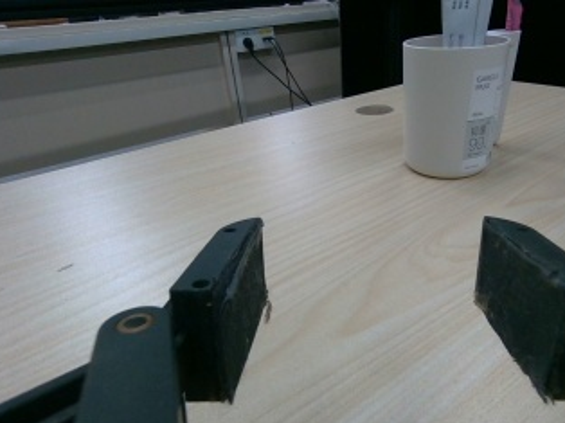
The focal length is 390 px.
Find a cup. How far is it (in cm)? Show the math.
Pixel: (452, 76)
Edge pixels: (456, 47), (456, 177)
Size in the image = 177 − 47 = 130 px
Real size ≈ 9.3 cm
Distance from the camera = focal length × real size / size in the image = 390 × 9.3 / 130 = 27.9 cm
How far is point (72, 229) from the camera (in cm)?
26.9
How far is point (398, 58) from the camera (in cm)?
135.1
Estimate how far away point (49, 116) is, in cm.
122.5
